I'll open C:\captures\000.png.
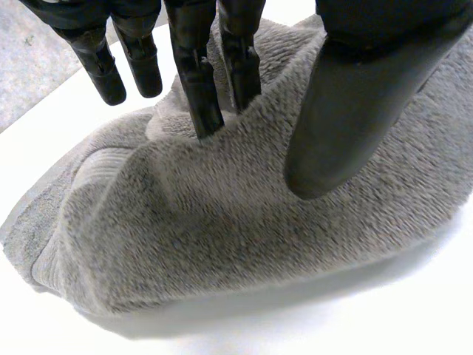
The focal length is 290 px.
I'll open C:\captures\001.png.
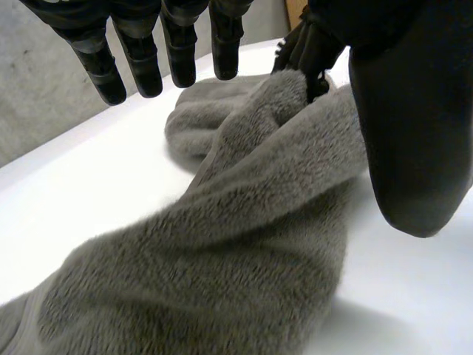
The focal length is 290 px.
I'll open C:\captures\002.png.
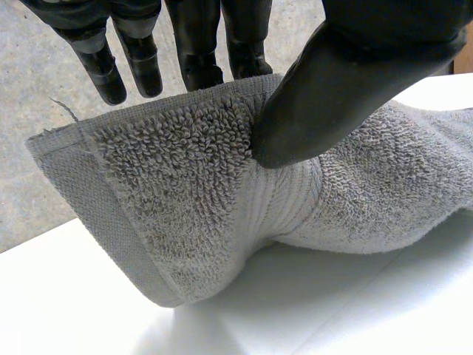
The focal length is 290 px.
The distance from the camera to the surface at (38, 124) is 55.4 cm.
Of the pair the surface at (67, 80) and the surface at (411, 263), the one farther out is the surface at (67, 80).
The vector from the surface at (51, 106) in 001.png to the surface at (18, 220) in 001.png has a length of 38.1 cm.
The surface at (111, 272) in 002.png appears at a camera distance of 37.7 cm.
